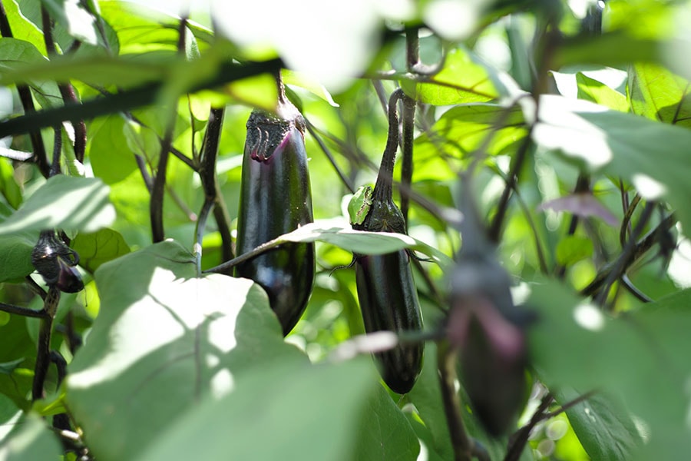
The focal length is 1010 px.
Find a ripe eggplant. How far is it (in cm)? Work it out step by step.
Pixel: (388, 275)
Endpoints: (391, 97), (398, 393)
Size in pixels = √((398 − 391)² + (393 − 97)²) = 296 px
Actual size ≈ 19.9 cm
Distance = focal length × actual size ÷ size in pixels = 1010 × 19.9 ÷ 296 = 67.9 cm
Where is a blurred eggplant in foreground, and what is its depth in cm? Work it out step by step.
Pixel: (487, 327)
Endpoints: (464, 180), (504, 433)
Size in pixels = √((504 − 464)² + (433 − 180)²) = 256 px
Actual size ≈ 11.3 cm
Distance = focal length × actual size ÷ size in pixels = 1010 × 11.3 ÷ 256 = 44.6 cm
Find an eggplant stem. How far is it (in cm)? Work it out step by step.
Pixel: (388, 152)
Endpoints: (381, 201), (398, 88)
Size in pixels = √((398 − 381)² + (201 − 88)²) = 114 px
Actual size ≈ 7.6 cm
Distance = focal length × actual size ÷ size in pixels = 1010 × 7.6 ÷ 114 = 67.3 cm
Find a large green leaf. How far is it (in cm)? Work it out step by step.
Pixel: (359, 240)
Endpoints: (267, 243), (450, 258)
Size in pixels = √((450 − 267)² + (258 − 243)²) = 184 px
Actual size ≈ 10.8 cm
Distance = focal length × actual size ÷ size in pixels = 1010 × 10.8 ÷ 184 = 59.3 cm
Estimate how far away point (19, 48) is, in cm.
68.0
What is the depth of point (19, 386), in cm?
78.0
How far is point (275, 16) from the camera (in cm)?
47.2
